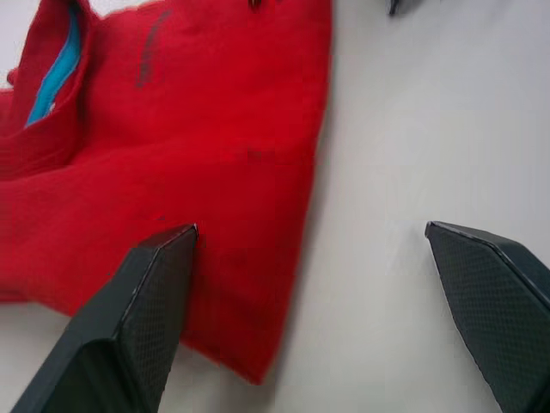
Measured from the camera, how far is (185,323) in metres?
0.089

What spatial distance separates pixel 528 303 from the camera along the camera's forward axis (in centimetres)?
6.2

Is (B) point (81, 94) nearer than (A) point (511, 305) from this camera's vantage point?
No

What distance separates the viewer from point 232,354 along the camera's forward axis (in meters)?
0.087

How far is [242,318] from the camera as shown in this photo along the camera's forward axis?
91 mm

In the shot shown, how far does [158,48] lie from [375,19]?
0.380 feet

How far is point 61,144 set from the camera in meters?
0.155

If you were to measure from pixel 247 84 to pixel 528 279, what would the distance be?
12.0cm

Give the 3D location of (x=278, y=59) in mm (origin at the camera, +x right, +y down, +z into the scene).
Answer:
(1, -62, 144)

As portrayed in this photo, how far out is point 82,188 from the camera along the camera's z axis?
12.4cm

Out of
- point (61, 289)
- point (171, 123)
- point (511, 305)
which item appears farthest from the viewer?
point (171, 123)

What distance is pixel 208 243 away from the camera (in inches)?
3.81

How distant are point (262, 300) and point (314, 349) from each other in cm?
2.6

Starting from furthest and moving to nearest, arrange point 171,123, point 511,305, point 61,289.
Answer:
point 171,123 > point 61,289 > point 511,305

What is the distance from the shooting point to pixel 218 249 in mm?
96

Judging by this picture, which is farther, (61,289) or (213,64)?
(213,64)

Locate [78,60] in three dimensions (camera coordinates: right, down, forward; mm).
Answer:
(-100, -74, 170)

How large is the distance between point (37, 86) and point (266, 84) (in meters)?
0.117

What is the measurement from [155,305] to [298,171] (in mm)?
62

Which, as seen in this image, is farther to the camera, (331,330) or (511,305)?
(331,330)

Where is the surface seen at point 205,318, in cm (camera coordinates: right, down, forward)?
(-1.8, 3.0, 9.0)

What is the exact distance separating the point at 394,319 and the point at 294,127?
0.072 m

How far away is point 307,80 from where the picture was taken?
13.6 cm
